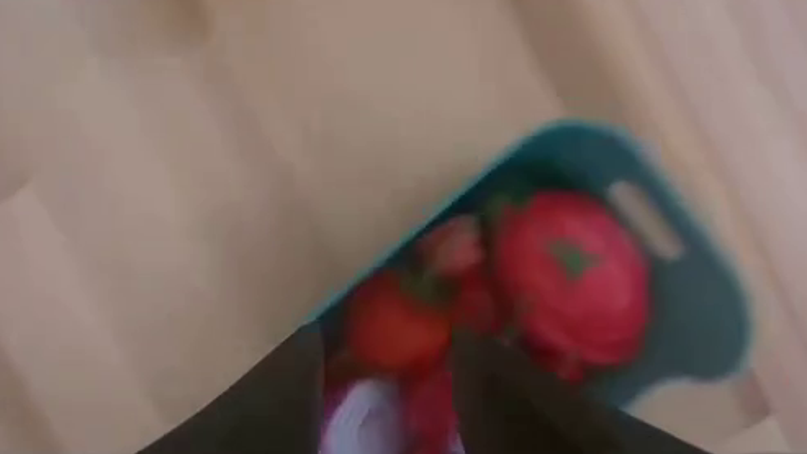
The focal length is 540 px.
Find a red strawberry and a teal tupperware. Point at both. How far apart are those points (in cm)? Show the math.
Red strawberry: pixel (400, 328), depth ≈ 17.3 cm
Teal tupperware: pixel (581, 156), depth ≈ 17.4 cm
Gap across the image ≈ 8.2 cm
Depth gap = 17.4 − 17.3 = 0.1 cm
Straight-line distance = √(gap across the image² + depth gap²) = √(8.2² + 0.1²) = 8.2 cm
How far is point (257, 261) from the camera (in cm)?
21.8
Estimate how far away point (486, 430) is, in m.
0.086
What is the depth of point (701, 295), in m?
0.170
